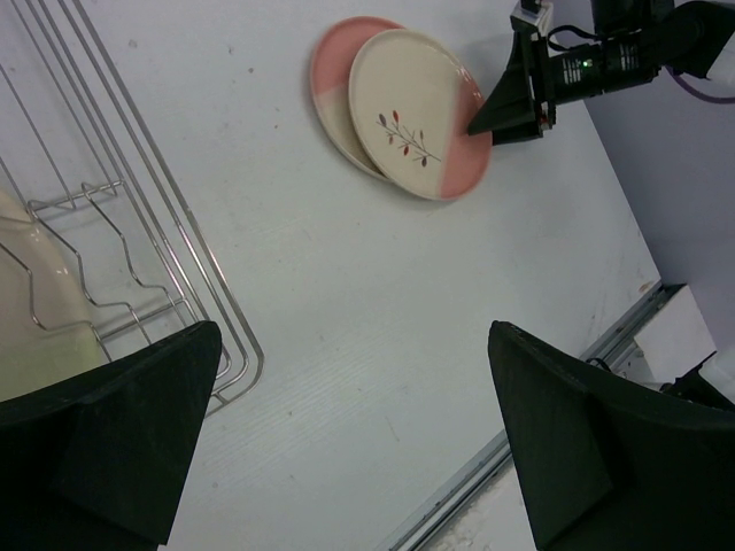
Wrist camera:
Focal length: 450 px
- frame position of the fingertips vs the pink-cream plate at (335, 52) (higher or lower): lower
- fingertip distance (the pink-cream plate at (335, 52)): 44.6 cm
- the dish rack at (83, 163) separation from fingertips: 34.1 cm
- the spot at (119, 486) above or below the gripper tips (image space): below
